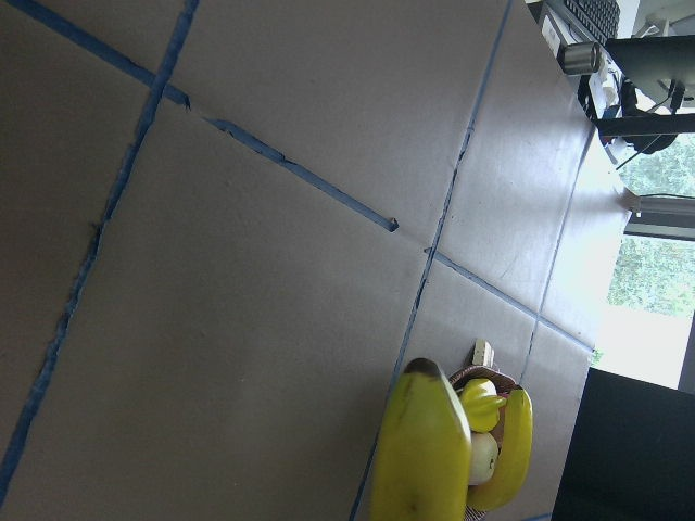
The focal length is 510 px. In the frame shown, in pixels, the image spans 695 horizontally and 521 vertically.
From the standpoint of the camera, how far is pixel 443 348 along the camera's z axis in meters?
0.704

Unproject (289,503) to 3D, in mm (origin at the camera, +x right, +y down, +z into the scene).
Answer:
(-60, 247, 519)

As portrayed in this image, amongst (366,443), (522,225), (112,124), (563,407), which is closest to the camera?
(112,124)

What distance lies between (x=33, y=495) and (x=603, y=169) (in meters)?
1.134

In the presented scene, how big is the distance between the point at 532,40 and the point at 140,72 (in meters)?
0.629

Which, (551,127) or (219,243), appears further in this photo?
(551,127)

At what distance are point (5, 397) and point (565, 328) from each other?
3.308 feet

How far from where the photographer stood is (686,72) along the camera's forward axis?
0.959m

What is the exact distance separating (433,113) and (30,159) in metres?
0.435

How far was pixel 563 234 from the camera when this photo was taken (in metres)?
0.976

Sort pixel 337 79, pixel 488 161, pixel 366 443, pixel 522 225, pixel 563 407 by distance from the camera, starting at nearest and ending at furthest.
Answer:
1. pixel 337 79
2. pixel 366 443
3. pixel 488 161
4. pixel 522 225
5. pixel 563 407

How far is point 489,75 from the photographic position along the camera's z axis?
0.686 meters

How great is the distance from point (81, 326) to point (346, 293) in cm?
26.6

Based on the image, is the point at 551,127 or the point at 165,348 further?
the point at 551,127

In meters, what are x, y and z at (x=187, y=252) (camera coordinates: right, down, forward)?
(-0.125, -0.008, 0.393)

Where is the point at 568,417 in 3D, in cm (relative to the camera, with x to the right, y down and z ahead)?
(51.3, 35.9, 117.5)

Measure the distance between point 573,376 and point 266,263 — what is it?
3.133ft

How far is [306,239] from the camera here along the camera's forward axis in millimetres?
483

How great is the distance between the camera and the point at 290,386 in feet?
1.630

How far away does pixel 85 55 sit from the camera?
32.0 centimetres

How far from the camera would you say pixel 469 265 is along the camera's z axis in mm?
724

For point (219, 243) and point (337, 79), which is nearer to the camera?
point (219, 243)

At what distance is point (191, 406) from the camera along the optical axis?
41.7 cm
